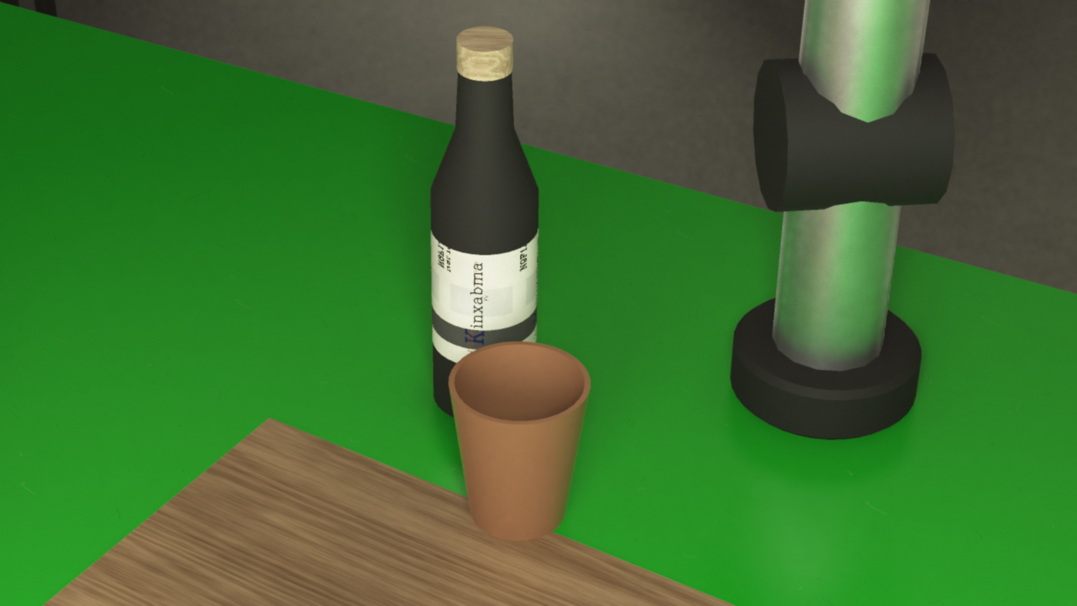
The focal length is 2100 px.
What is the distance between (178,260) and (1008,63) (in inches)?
83.55

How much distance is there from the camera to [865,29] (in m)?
1.078

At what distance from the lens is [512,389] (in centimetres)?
113.8

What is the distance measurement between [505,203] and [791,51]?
216.8cm

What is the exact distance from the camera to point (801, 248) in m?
1.167

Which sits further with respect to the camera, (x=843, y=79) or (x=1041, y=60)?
(x=1041, y=60)

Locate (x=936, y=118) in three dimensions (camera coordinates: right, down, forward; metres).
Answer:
(0.211, -0.098, 1.113)

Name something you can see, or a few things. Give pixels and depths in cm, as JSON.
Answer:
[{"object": "bottle", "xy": [482, 216], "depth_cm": 113.4}]

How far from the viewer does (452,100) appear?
309.0 centimetres

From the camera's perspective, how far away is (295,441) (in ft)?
3.916

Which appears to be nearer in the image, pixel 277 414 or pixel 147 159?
pixel 277 414

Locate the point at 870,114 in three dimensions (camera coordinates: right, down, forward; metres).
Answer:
(0.175, -0.099, 1.107)

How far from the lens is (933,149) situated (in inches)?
43.92

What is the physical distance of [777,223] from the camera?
4.594 feet

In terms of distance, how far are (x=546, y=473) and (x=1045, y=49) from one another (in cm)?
235.0

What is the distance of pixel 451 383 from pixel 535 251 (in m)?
0.112

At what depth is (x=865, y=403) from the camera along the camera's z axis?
1.187 m
